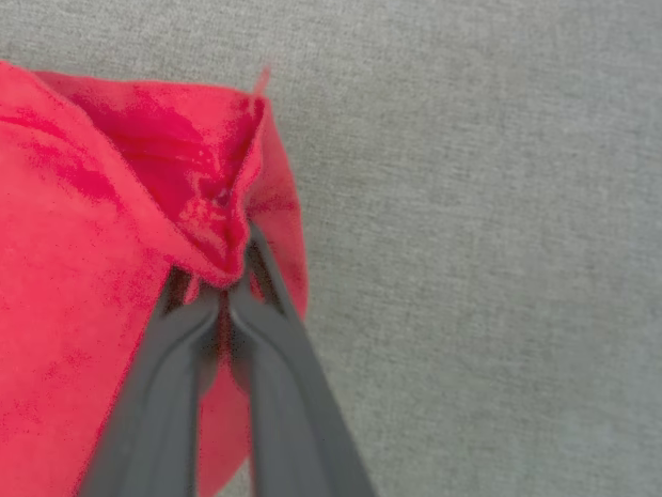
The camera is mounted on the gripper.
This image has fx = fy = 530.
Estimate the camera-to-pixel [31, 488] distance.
15.6 centimetres

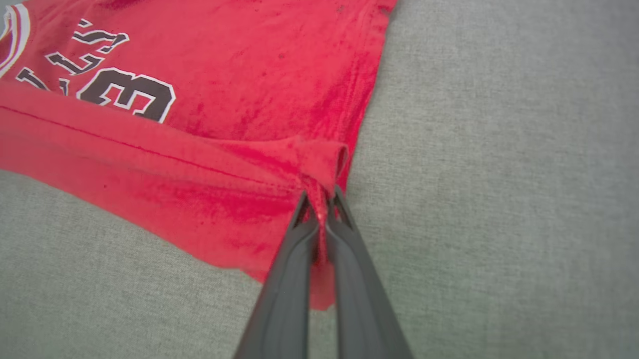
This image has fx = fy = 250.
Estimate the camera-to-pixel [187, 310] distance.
13.9 centimetres

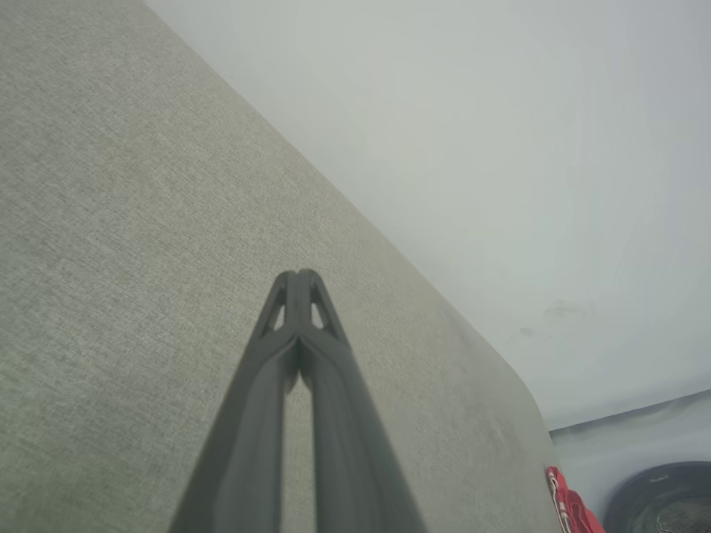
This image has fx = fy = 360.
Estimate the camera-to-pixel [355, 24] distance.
50.5 centimetres

